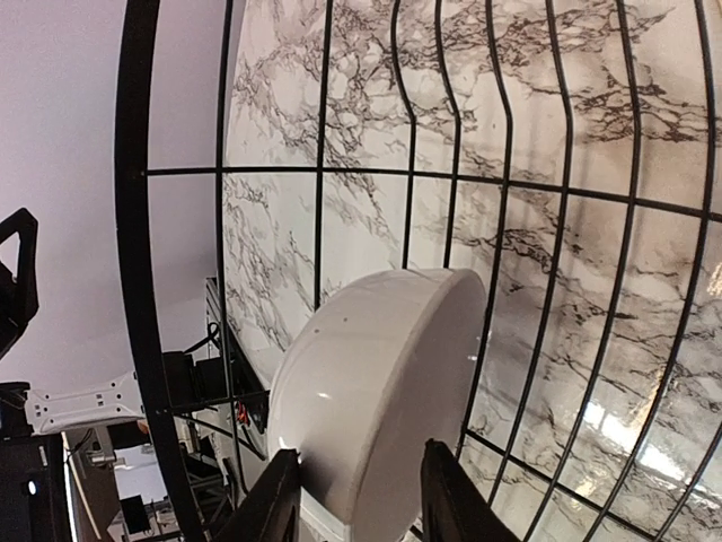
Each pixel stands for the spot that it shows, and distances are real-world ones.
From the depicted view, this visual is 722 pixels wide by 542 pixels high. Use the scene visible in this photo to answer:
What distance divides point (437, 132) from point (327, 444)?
0.551 ft

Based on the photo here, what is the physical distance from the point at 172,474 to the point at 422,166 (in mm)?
224

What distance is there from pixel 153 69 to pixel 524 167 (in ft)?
1.811

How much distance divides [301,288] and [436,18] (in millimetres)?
250

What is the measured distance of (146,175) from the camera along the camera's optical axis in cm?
14.6

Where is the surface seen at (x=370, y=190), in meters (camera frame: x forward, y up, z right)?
(0.253, 0.051, 0.012)

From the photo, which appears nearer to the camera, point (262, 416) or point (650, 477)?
point (650, 477)

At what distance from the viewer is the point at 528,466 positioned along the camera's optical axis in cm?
16.3

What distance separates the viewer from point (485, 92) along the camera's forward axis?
0.551ft

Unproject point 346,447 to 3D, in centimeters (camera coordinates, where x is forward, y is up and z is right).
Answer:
(8.5, -4.2, -0.1)

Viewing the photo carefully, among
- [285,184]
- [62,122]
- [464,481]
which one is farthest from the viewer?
[62,122]

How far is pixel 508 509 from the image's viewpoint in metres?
0.175

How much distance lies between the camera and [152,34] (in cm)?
12.9

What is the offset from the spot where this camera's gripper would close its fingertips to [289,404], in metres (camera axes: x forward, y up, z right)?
(0.010, 0.013, -0.020)

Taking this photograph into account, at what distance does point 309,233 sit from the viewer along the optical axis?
13.00 inches

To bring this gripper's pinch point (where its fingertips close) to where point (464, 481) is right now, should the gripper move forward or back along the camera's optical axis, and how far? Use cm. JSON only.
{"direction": "back", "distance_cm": 2.1}

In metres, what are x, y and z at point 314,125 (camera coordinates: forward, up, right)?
(0.309, 0.118, -0.032)

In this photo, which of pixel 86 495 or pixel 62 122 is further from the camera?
pixel 86 495

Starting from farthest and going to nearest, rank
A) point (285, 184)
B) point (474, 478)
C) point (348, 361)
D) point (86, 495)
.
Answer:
point (86, 495) → point (285, 184) → point (474, 478) → point (348, 361)

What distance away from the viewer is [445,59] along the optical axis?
185 millimetres

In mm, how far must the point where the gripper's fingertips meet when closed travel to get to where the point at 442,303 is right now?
48

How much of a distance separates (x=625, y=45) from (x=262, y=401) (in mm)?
502

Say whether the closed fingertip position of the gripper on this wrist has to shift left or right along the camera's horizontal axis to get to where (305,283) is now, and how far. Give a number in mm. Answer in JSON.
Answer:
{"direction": "left", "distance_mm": 45}

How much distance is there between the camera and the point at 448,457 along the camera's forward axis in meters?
0.083

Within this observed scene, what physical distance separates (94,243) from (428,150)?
572 millimetres

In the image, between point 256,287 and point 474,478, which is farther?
point 256,287

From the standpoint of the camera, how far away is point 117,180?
14.0 cm
